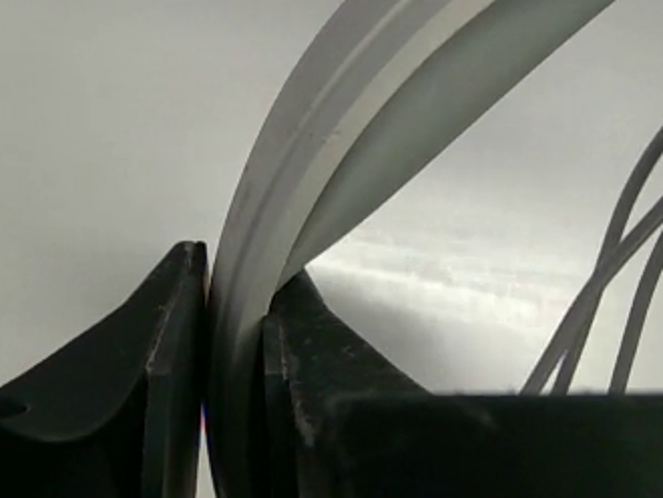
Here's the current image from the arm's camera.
Prompt: which is deeper pixel (493, 171) or pixel (101, 386)
Response: pixel (493, 171)

Prompt: What's the distance to pixel (111, 77) from the camera position? Measure in cm.
Response: roughly 34.4cm

Prompt: Depth estimate for pixel (25, 352), please. Measure in cm.
Response: roughly 31.3cm

Prompt: dist pixel (111, 77) to pixel (467, 250)? Measure in cm.
Response: roughly 18.0cm

Prompt: distance from pixel (101, 386) to pixel (312, 322)? Measure in cm.
Response: roughly 3.2cm

Prompt: distance camera pixel (392, 229)
Measure in cm.
Response: roughly 36.0cm

Prompt: Does pixel (467, 250) fall at a range of less than 20cm from the camera?
Response: no

Prompt: How far is pixel (493, 171) away from pixel (25, 352)? Measure in cm.
Response: roughly 22.4cm

